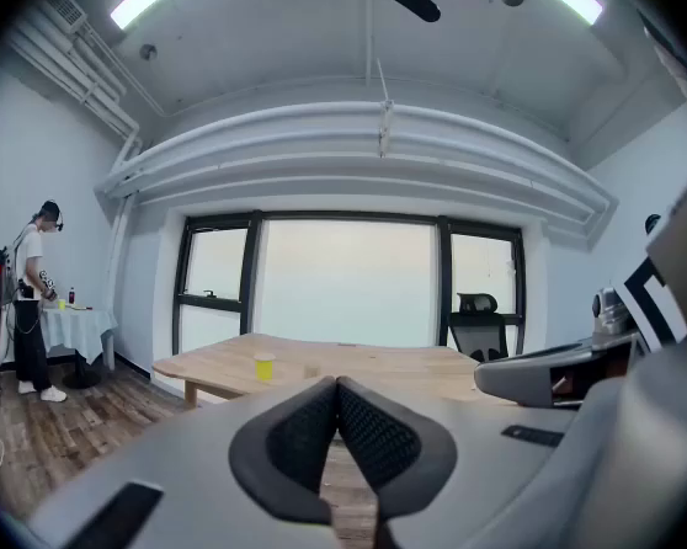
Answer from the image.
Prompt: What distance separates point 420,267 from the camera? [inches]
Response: 57.7

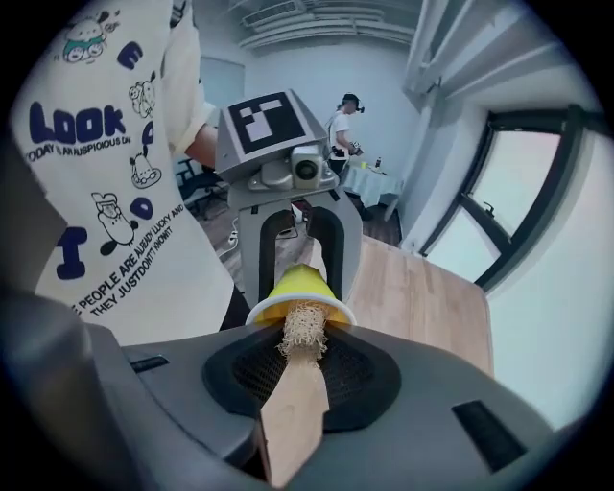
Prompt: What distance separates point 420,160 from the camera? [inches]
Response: 55.4

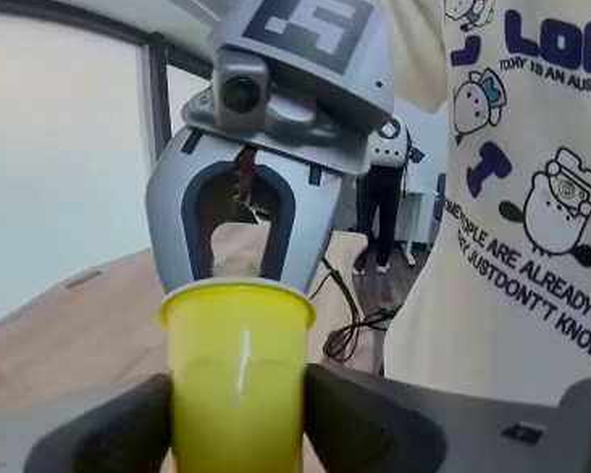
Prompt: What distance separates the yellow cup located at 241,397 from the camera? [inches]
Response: 2.6

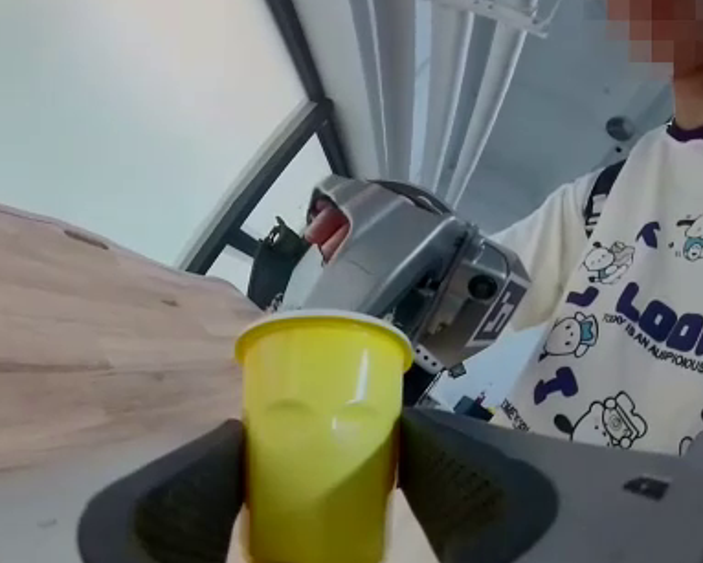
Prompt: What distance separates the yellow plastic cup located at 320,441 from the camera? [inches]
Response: 2.8

